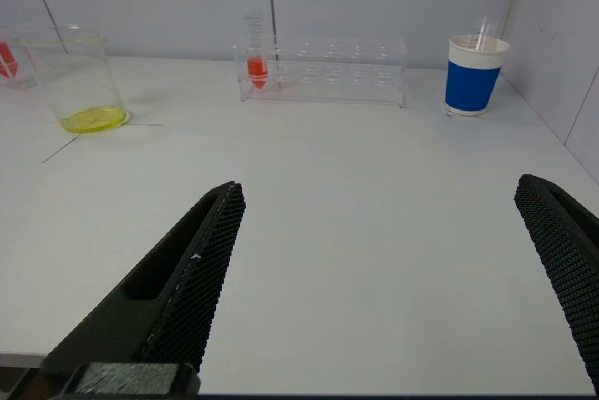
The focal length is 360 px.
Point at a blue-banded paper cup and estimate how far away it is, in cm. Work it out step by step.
Location: (473, 64)
Endpoints: (474, 115), (480, 38)
Apparent size = sqrt((480 - 474)^2 + (115 - 38)^2) = 77 px
Real size ≈ 10.2 cm
Distance from the camera = focal length * real size / apparent size = 360 * 10.2 / 77 = 47.7 cm
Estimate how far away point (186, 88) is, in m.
0.56
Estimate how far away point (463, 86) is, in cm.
48.1
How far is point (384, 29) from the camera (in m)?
0.64
